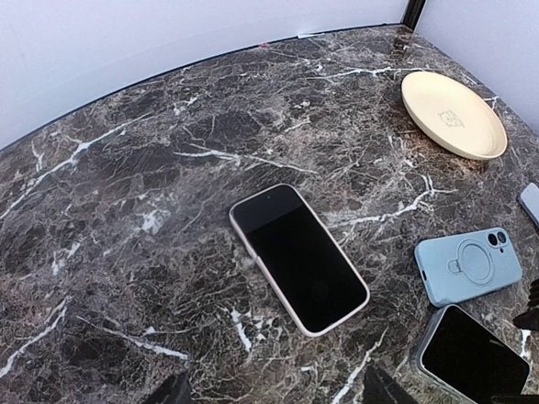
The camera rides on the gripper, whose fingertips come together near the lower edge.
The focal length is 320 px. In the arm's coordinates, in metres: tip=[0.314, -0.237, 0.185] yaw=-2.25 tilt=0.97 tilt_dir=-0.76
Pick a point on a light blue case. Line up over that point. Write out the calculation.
Light blue case: pixel (463, 266)
Spot straight below the gripper: (255, 391)
Error right in the picture ~ 0.224 m
Error up in the picture ~ 0.109 m
Picture right, in the arm's axes = (cos(yaw), sin(yaw)) = (cos(-2.25), sin(-2.25)) = (-0.628, -0.778)
Picture up, in the arm's axes = (-sin(yaw), cos(yaw)) = (0.778, -0.628)
Move = error right * picture right + error up * picture up = 0.224 * (-0.628, -0.778) + 0.109 * (0.778, -0.628) = (-0.056, -0.243) m
Target = tip + move = (0.314, -0.237) + (-0.056, -0.243) = (0.258, -0.480) m
Length of the move = sqrt((-0.056)**2 + (-0.243)**2) = 0.249 m
Already lined up (within 0.02 m)? 0.249 >= 0.02, so no
